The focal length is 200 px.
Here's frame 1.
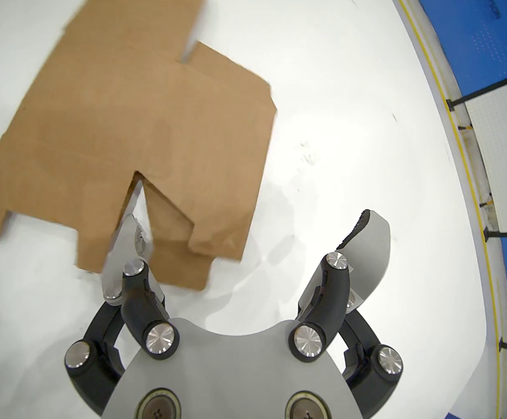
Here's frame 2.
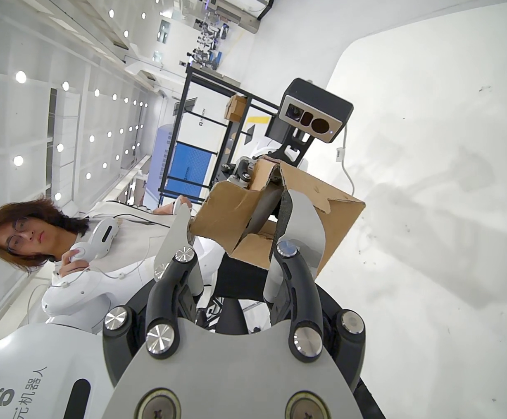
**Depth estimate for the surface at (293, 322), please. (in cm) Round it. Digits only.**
6

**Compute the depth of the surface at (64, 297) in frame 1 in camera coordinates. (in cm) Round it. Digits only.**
10

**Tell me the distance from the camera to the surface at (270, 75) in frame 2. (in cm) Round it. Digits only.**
288

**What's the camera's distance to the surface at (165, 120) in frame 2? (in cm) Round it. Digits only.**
527

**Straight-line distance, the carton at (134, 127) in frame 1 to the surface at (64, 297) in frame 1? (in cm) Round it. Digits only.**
11

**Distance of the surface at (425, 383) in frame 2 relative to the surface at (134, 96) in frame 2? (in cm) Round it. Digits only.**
686

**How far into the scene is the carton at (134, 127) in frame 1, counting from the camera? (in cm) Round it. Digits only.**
12

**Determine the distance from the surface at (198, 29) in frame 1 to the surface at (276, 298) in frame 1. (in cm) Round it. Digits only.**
24

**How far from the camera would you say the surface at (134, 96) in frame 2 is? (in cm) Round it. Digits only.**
508

